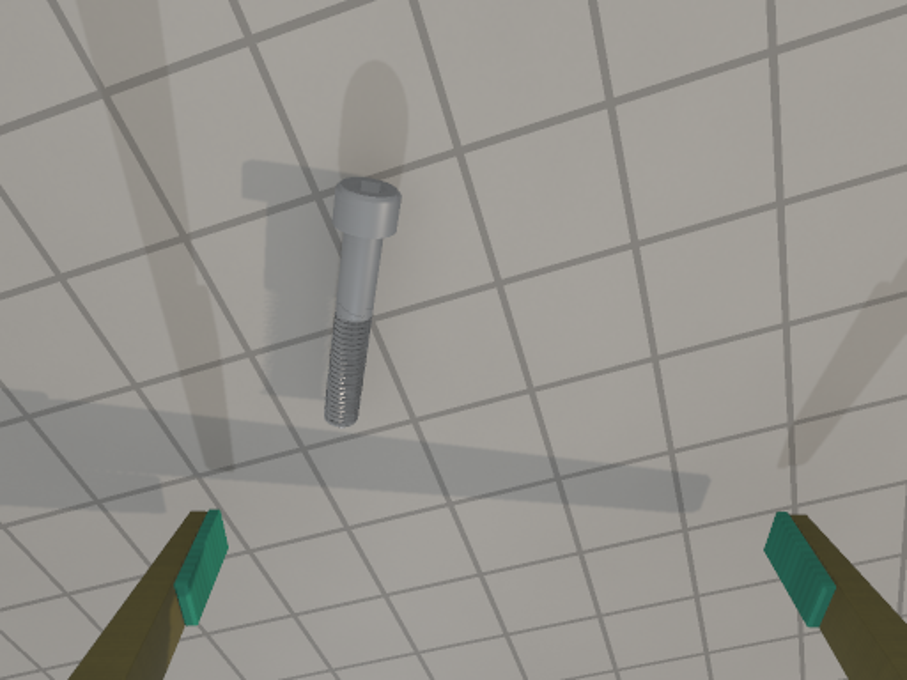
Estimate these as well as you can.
please estimate depth for the bolt
Options: 9.3 cm | 16.7 cm
=> 9.3 cm
If the gripper were to line up with the bolt, would it shift left or right?
Options: left | right
=> left
how far in front of the tool tip is the point at <240, 346>, along the approach
=> 0.6 cm.
Say whether the arm needs to shift left or right to align with the point at <240, 346>.
Options: right | left
=> left
